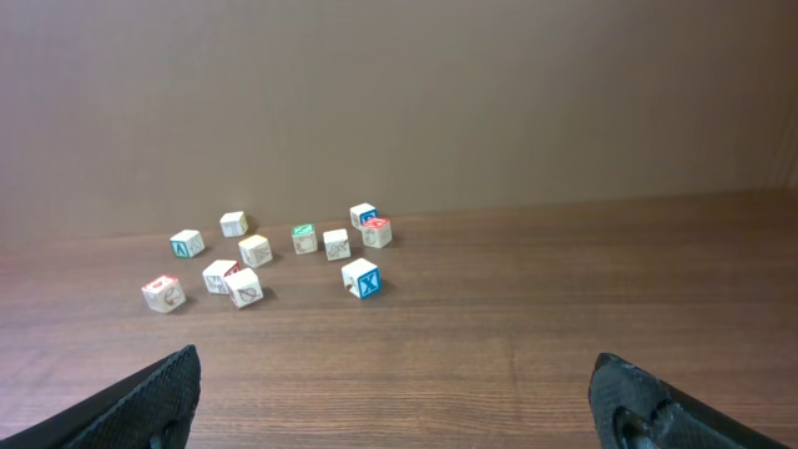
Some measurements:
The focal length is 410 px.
If this photo were flipped top-to-bottom, which side of the block at (362, 272) would the cube at (220, 268) be on: right or left? Format: JSON -> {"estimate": "left"}
An arrow drawn on the photo from the block at (362, 272) to the cube at (220, 268) points which way horizontally, right or left? Format: JSON -> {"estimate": "left"}
